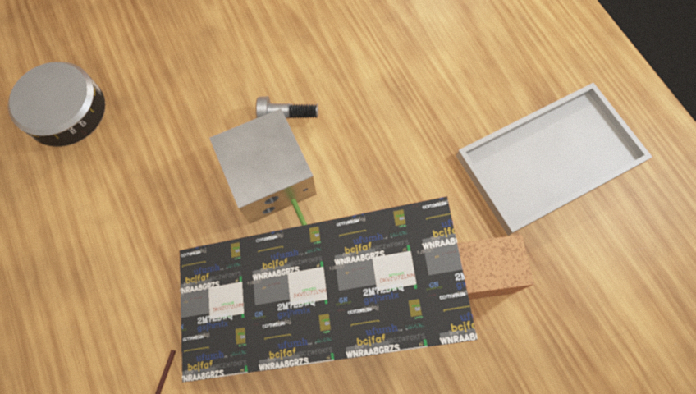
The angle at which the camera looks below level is 71°.
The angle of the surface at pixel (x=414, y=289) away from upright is 76°.
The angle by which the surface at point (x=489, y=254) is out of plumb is 90°.
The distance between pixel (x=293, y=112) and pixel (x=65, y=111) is 9 in.
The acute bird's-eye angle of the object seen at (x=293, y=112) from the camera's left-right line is 0°.
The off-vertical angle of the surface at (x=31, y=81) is 90°.
